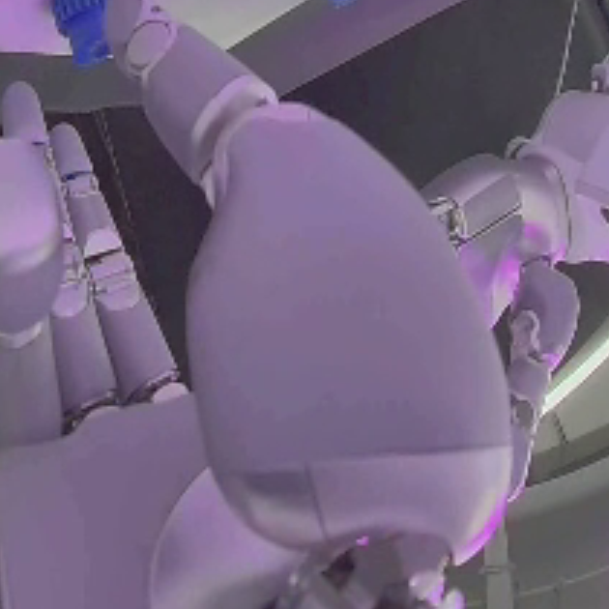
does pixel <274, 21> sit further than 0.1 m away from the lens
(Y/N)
Y.
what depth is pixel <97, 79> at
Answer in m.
0.186 m.
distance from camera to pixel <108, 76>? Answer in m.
0.193 m.
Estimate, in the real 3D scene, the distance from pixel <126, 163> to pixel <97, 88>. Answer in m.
0.602 m.
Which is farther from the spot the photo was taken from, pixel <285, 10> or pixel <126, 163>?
Pixel <126, 163>.
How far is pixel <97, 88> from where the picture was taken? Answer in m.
0.199 m.
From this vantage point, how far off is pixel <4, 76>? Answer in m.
0.119 m.
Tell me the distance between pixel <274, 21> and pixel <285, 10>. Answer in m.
0.013 m.
